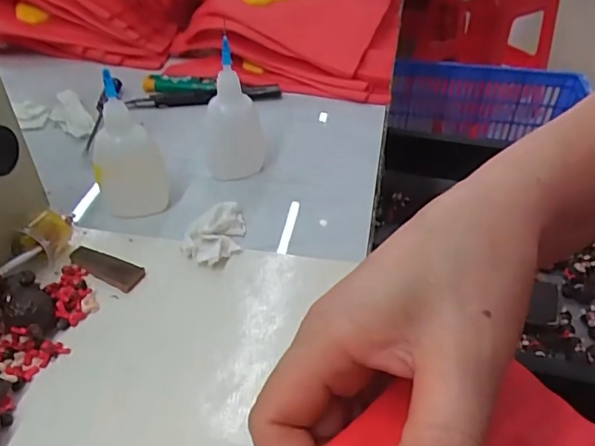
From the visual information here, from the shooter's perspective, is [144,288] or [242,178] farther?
[242,178]

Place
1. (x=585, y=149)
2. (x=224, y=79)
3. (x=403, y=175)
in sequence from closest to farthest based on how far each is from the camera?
1. (x=585, y=149)
2. (x=224, y=79)
3. (x=403, y=175)

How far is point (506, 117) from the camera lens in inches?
58.29

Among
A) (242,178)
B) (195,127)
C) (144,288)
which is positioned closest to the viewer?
(144,288)

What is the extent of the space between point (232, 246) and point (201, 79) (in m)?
0.229

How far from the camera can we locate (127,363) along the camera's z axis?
276 mm

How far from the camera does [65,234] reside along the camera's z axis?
1.098 feet

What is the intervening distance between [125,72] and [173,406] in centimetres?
36.8

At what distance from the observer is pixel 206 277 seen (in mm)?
320

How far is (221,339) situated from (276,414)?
5.00 inches

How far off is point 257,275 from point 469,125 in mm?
1378

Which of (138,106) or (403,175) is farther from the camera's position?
(403,175)

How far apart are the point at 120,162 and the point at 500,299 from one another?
261 mm

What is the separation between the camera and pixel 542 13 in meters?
1.811

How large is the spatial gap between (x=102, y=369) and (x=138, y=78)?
31.9cm

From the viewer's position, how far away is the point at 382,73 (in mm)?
541

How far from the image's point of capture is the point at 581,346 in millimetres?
626

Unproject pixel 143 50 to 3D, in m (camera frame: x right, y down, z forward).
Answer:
(-0.160, -0.180, 0.546)

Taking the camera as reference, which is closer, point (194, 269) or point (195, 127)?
point (194, 269)

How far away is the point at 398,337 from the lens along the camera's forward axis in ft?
0.547

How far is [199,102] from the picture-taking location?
479 mm

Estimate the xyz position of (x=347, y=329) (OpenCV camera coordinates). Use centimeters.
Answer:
(1.6, 3.4, 16.7)

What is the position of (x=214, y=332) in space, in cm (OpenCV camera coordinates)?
(-4.7, 6.2, 29.4)
